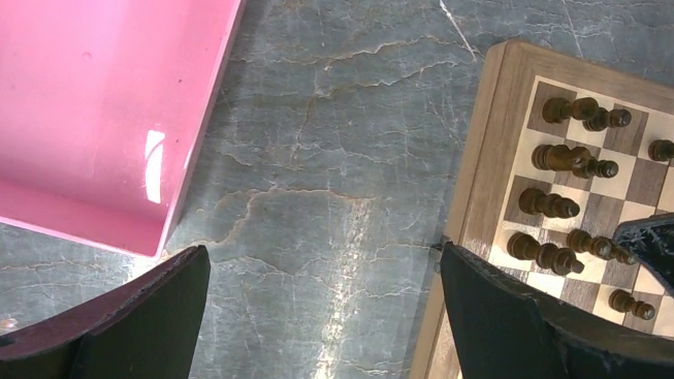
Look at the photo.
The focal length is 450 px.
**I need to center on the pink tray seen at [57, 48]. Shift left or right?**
left

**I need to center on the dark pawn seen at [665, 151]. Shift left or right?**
right

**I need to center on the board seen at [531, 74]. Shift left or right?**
right

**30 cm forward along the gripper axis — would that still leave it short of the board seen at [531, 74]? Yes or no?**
no

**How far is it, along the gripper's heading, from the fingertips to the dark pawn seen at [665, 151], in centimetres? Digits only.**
13.3

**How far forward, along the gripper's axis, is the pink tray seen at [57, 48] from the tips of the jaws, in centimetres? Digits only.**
13.9

